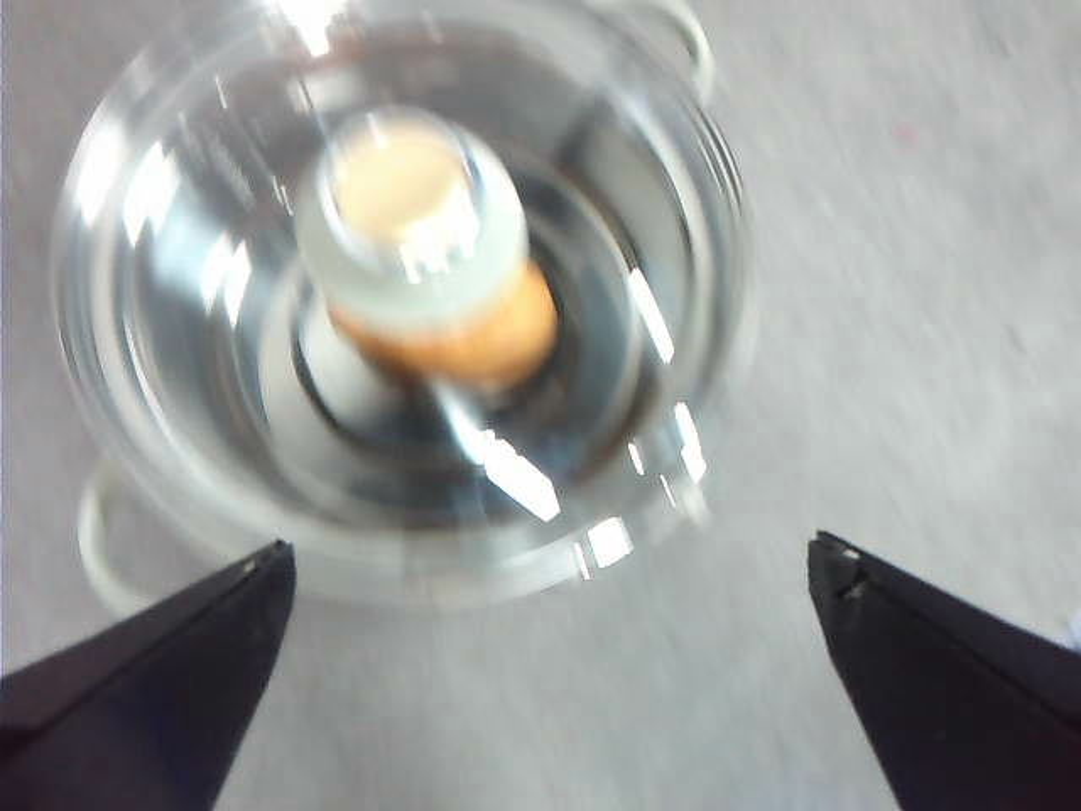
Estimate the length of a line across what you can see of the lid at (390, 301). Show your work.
True size: about 23.9 cm
Endpoints: (58, 301), (742, 301)
Apparent size = 742 - 58 = 684 px
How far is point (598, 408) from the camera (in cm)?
35.0
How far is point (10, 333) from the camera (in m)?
0.402
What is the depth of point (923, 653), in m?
0.100
